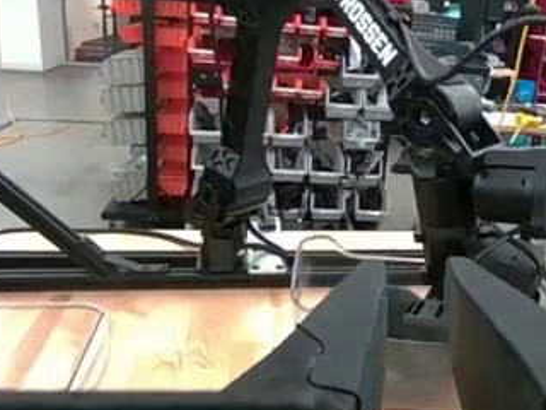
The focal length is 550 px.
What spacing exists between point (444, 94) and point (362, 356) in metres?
0.43

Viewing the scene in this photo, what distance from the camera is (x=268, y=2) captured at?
1.854ft

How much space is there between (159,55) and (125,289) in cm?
201.0

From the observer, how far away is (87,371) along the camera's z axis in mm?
572

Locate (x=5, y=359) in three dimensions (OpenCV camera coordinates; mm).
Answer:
(-260, 152, 591)

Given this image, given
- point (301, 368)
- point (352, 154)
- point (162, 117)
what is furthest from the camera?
point (162, 117)

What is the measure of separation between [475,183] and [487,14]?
4.76 metres

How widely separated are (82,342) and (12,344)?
0.07 metres

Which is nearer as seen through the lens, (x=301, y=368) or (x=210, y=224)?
(x=301, y=368)

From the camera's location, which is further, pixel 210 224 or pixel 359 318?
pixel 210 224

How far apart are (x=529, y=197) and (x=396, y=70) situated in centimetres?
16.3

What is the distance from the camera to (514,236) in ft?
1.58

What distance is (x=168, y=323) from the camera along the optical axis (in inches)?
25.63

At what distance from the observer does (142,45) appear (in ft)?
8.36

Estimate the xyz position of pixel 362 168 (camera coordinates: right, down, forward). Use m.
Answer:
(0.397, -0.161, 2.369)

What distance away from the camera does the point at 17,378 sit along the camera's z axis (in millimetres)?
566

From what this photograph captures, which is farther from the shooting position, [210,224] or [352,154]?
[352,154]

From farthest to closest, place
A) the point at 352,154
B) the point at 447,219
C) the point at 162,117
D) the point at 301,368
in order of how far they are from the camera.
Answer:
the point at 162,117
the point at 352,154
the point at 447,219
the point at 301,368

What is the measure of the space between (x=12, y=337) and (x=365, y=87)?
183.8cm

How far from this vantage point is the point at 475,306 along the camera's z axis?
7.9 cm

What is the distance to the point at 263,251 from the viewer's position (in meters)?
0.77

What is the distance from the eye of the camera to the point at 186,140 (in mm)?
2624

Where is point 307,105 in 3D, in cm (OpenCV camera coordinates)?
(15.3, -41.7, 228.3)
